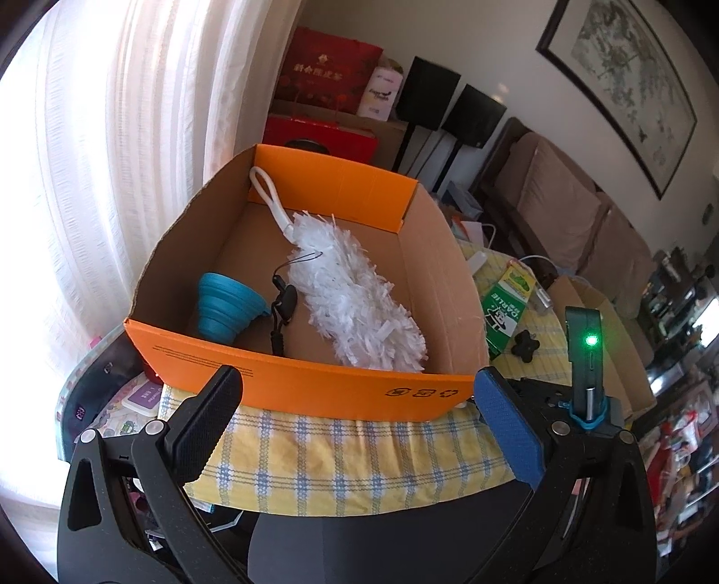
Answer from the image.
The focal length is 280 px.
Question: Please compare the orange cardboard box located at (315,387) and the spot at (379,109) and say which is nearer to the camera.
Answer: the orange cardboard box located at (315,387)

Question: Find a white duster. Give the pixel, then the depth in centimeters.
Answer: (355,292), 22.8 cm

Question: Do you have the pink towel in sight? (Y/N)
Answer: N

Question: What is the Euclidean distance between the spot at (251,236) and the spot at (503,294)?
Answer: 34.1 cm

